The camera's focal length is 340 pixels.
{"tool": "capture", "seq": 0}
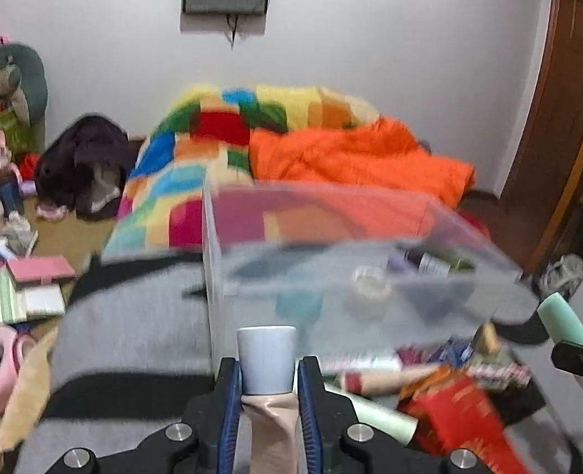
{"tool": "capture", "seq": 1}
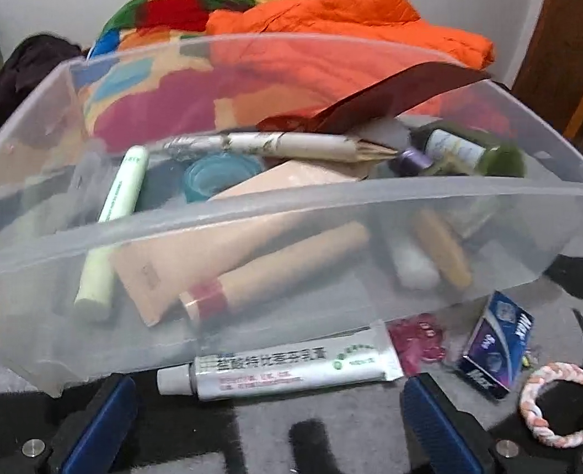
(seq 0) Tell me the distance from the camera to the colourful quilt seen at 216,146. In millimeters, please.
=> ~800 millimetres
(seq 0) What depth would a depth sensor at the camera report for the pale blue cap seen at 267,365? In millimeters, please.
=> ~103 millimetres
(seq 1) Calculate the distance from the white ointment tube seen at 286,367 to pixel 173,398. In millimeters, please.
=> ~42 millimetres
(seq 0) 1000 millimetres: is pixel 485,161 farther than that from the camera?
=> yes
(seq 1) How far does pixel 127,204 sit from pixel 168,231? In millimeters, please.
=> ~107 millimetres
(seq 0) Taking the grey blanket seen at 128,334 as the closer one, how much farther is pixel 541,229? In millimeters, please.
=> ~1604 millimetres
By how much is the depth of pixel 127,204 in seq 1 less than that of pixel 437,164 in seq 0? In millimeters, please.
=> 546 millimetres
